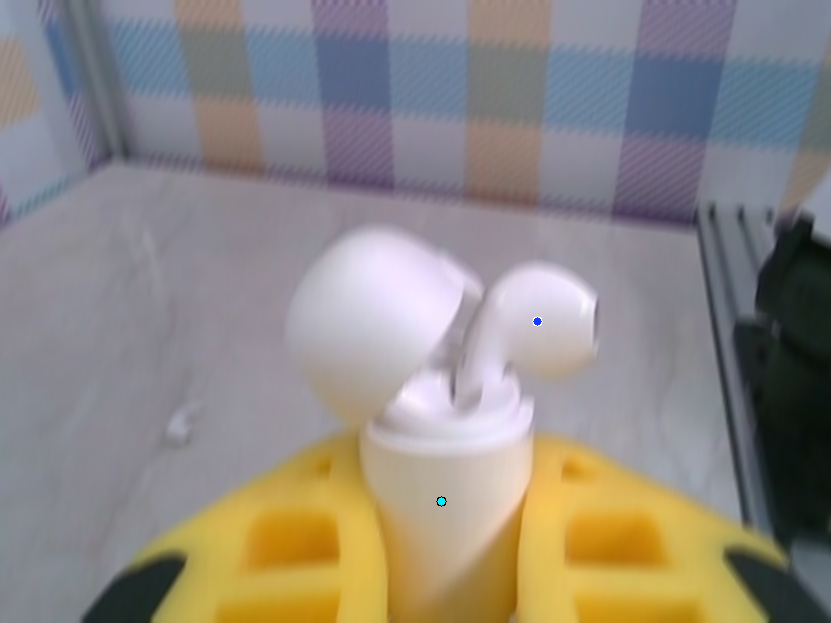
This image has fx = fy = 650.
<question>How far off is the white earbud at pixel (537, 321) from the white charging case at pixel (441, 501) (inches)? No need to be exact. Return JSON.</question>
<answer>{"result_in": 1}</answer>
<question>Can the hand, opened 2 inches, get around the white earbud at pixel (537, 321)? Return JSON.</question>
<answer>{"result": true}</answer>
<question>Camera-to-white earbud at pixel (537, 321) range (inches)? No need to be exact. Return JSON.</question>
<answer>{"result_in": 3}</answer>
